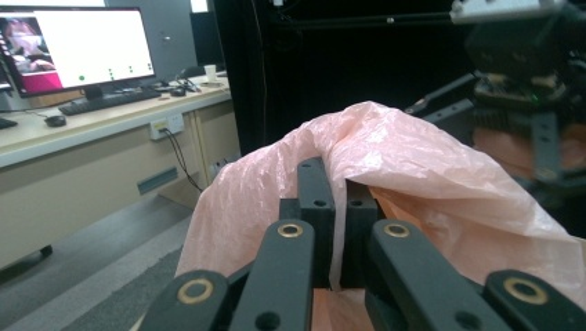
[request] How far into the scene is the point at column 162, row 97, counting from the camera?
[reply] ~155.4 cm
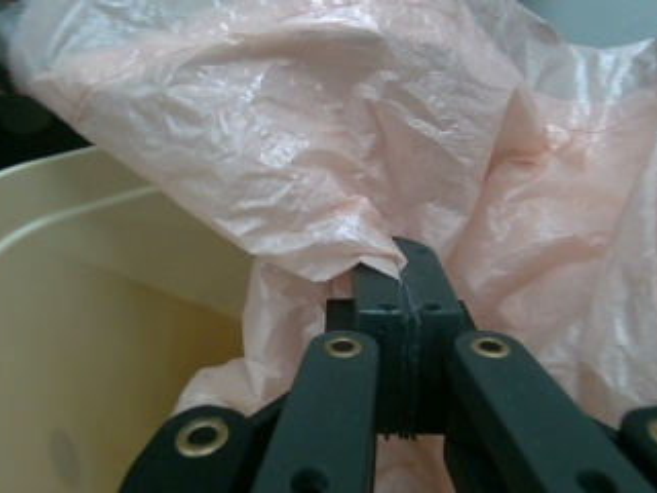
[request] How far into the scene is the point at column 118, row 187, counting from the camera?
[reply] ~17.6 cm
